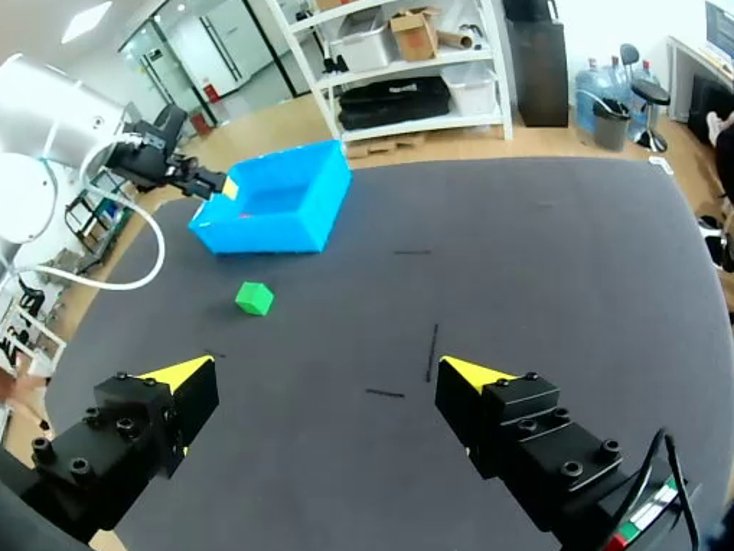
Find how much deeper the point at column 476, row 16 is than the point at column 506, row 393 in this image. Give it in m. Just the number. 1.20
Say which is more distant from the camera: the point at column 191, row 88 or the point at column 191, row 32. point at column 191, row 88
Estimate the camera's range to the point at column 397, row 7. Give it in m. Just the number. 1.25
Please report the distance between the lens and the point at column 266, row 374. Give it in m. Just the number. 0.31
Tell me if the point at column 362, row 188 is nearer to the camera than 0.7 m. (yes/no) Yes
